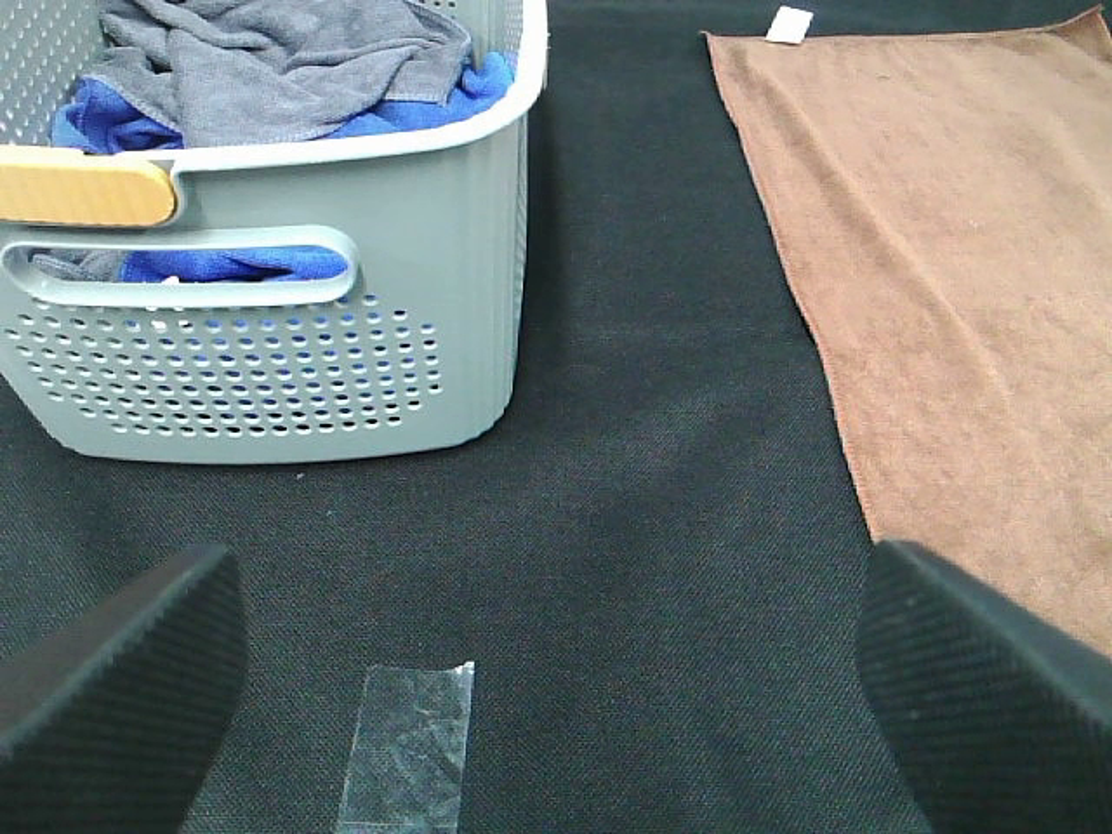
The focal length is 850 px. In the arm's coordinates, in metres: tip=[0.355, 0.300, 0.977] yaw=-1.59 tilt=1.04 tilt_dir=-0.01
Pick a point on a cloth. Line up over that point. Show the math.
Cloth: pixel (947, 348)
Where the gripper would land: below the picture
Offset right in the picture ≈ 0.225 m
Offset up in the picture ≈ 0.264 m
Picture right, in the arm's axes = (cos(yaw), sin(yaw)) = (cos(-1.59), sin(-1.59)) = (-0.019, -1.000)
Picture up, in the arm's axes = (-sin(yaw), cos(yaw)) = (1.000, -0.019)
Move = offset right × picture right + offset up × picture up = 0.225 × (-0.019, -1.000) + 0.264 × (1.000, -0.019) = (0.260, -0.230) m
Target = tip + move = (0.355, 0.300) + (0.260, -0.230) = (0.615, 0.070) m
Length of the move = √(0.260² + (-0.230)²) = 0.347 m
Lined up already (within 0.02 m)? 0.347 ≥ 0.02, so no
